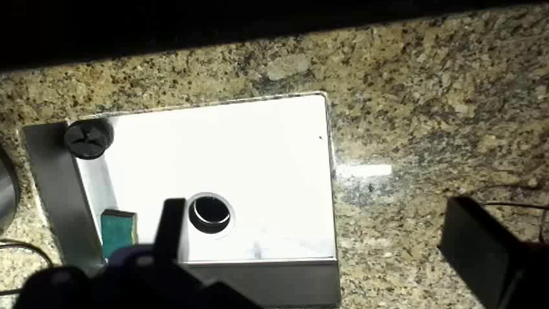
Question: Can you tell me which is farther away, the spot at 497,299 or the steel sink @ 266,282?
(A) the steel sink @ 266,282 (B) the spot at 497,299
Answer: (A)

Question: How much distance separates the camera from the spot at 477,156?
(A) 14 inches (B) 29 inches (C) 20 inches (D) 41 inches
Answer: (B)

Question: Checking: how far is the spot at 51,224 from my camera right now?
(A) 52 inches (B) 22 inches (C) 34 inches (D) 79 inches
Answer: (C)

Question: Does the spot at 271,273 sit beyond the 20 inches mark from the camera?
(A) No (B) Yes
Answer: (B)

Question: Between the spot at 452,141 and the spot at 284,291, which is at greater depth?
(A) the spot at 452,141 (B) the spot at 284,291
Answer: (B)

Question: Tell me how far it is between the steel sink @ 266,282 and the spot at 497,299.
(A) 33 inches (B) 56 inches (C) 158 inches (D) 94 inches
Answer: (A)

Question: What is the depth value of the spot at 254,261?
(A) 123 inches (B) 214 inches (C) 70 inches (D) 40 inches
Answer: (D)

